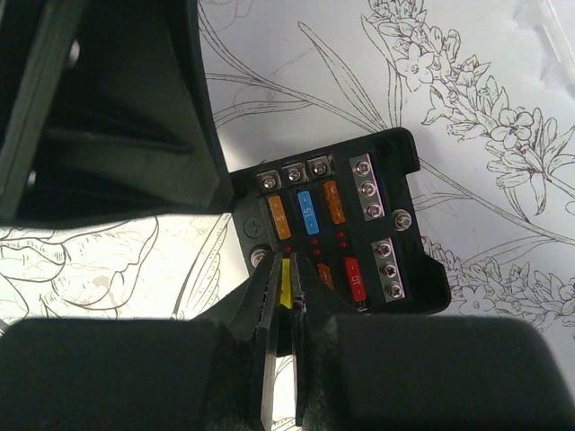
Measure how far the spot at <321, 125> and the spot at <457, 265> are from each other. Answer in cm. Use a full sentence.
Between the spot at <321, 125> and the spot at <457, 265>, the distance is 10.6 cm.
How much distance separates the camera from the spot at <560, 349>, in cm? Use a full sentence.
Looking through the camera, the spot at <560, 349> is about 19.7 cm away.
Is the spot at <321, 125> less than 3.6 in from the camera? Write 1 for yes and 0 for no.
0
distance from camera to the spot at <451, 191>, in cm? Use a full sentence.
Relative to the camera, the spot at <451, 191> sits at a depth of 18.8 cm.
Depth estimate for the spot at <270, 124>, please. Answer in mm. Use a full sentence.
The estimated depth of the spot at <270, 124> from the camera is 182 mm.
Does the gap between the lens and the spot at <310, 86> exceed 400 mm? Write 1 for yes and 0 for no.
0
